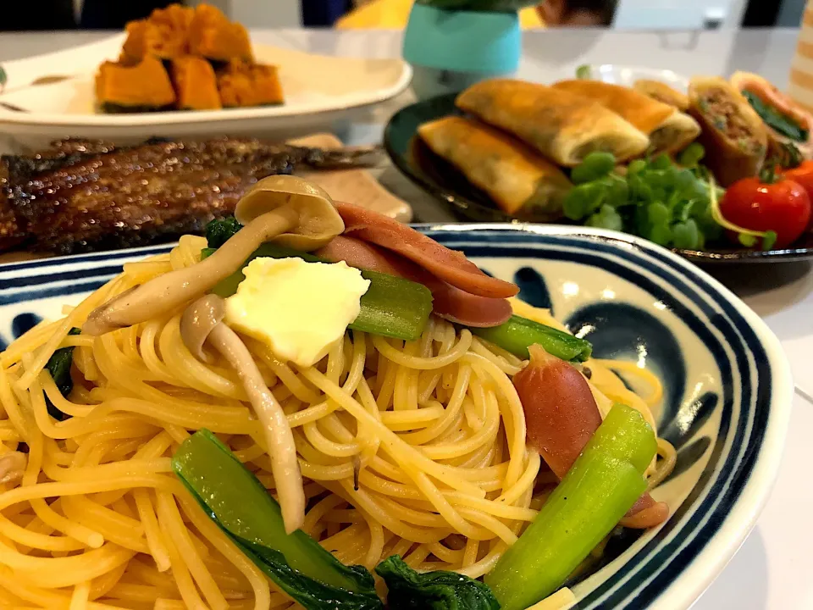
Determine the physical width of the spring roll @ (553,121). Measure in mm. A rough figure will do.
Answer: My estimate is 29 millimeters.
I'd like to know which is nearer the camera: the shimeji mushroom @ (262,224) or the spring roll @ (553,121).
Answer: The shimeji mushroom is closer.
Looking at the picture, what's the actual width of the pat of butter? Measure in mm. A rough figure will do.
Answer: My estimate is 32 millimeters.
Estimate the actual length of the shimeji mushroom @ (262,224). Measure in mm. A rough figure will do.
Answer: 71 millimeters, roughly.
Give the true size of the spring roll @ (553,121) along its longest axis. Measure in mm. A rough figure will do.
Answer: I'd put the spring roll @ (553,121) at 87 millimeters.
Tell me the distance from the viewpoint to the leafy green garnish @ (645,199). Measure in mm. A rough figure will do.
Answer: Around 367 millimeters.
